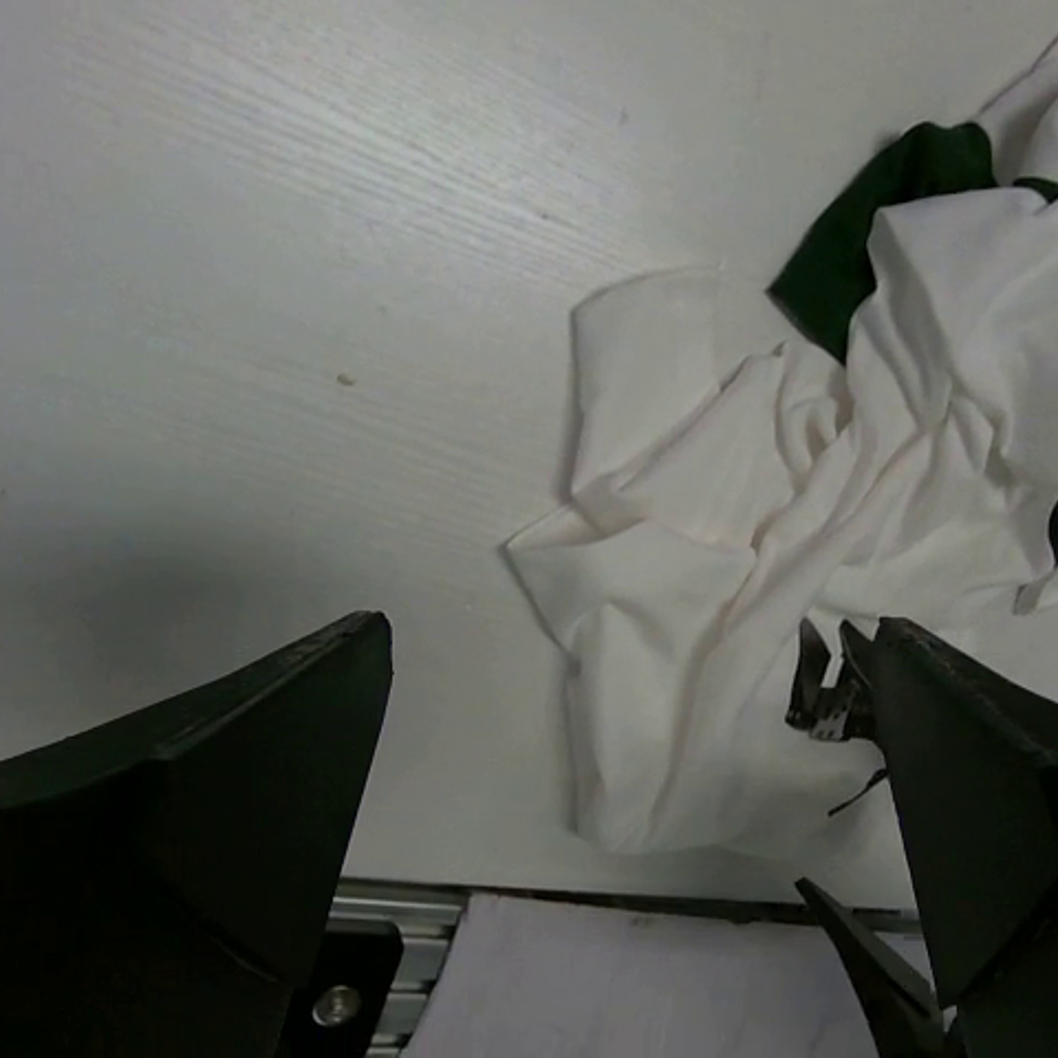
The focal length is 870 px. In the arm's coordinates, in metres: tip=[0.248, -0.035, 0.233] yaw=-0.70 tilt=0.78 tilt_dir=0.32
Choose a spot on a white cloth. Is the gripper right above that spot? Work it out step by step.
White cloth: at (770, 494)
Spot straight below the gripper: (391, 461)
Offset right in the image ≈ 0.160 m
Offset up in the image ≈ -0.024 m
Image right, in the arm's axes = (cos(yaw), sin(yaw)) = (cos(-0.70), sin(-0.70)) = (0.765, -0.644)
Image up, in the arm's axes = (-sin(yaw), cos(yaw)) = (0.644, 0.765)
Move = offset right · image right + offset up · image up = 0.160 · (0.765, -0.644) + (-0.024) · (0.644, 0.765) = (0.107, -0.121) m
Target = tip + move = (0.248, -0.035) + (0.107, -0.121) = (0.355, -0.156) m
Length of the move = √(0.107² + (-0.121)²) = 0.162 m
Lined up (within 0.02 m)? 0.162 ≥ 0.02, so no
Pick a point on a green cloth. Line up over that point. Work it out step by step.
Green cloth: at (823, 285)
Spot straight below the gripper: (391, 461)
Offset right in the image ≈ 0.195 m
Offset up in the image ≈ 0.069 m
Image right, in the arm's axes = (cos(yaw), sin(yaw)) = (cos(-0.70), sin(-0.70)) = (0.765, -0.644)
Image up, in the arm's axes = (-sin(yaw), cos(yaw)) = (0.644, 0.765)
Move = offset right · image right + offset up · image up = 0.195 · (0.765, -0.644) + 0.069 · (0.644, 0.765) = (0.194, -0.073) m
Target = tip + move = (0.248, -0.035) + (0.194, -0.073) = (0.442, -0.108) m
Length of the move = √(0.194² + (-0.073)²) = 0.207 m
Lined up before the move (within 0.02 m)? 0.207 ≥ 0.02, so no
